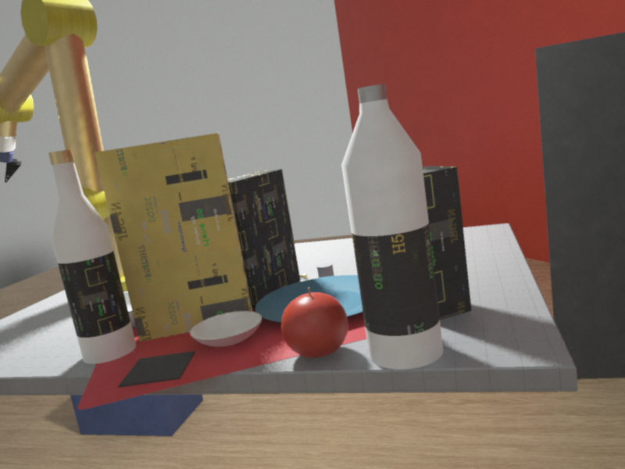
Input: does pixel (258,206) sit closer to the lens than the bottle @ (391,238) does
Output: No.
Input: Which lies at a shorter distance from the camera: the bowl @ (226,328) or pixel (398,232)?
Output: Should be pixel (398,232).
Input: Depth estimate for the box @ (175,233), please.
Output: I'd say 77.5 cm.
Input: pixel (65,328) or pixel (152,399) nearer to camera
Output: Pixel (65,328) is nearer the lens.
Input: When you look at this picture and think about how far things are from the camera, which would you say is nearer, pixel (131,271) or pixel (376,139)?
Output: Pixel (376,139) is closer.
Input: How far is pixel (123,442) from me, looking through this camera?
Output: 212.0 cm from the camera.
